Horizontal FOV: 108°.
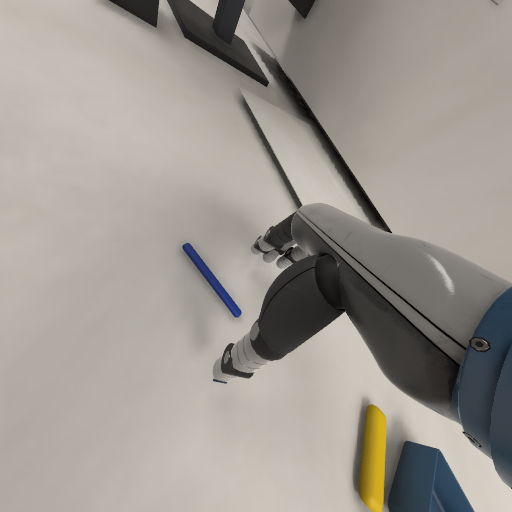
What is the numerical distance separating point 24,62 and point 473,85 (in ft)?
2.915

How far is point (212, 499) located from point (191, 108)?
0.638 m

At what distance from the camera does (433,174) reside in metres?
0.520

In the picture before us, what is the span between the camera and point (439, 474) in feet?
0.991

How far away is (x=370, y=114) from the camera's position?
611 millimetres

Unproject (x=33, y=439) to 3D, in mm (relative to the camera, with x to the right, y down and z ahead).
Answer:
(-165, 136, 136)

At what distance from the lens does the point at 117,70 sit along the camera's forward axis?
0.353 m

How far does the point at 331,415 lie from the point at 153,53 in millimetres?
833

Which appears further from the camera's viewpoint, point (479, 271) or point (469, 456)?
point (469, 456)

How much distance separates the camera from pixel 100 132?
276 mm

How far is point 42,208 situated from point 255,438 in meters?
0.349

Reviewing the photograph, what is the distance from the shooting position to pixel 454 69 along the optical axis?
1.526ft

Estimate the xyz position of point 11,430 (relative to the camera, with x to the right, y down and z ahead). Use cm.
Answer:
(-17.7, 12.6, 13.3)

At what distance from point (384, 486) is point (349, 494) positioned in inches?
3.18

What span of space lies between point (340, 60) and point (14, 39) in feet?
2.788

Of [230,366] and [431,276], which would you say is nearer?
[431,276]

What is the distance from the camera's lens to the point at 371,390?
0.343 m

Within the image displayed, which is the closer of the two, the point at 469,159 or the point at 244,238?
the point at 244,238

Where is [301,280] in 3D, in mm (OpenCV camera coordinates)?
(25, 14, 102)

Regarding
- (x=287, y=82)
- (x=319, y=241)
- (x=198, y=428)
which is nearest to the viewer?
(x=319, y=241)

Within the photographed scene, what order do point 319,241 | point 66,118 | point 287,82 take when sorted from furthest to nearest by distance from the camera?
point 287,82, point 66,118, point 319,241

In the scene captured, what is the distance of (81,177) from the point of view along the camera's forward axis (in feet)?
0.766

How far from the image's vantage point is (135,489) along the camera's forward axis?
5.93 inches
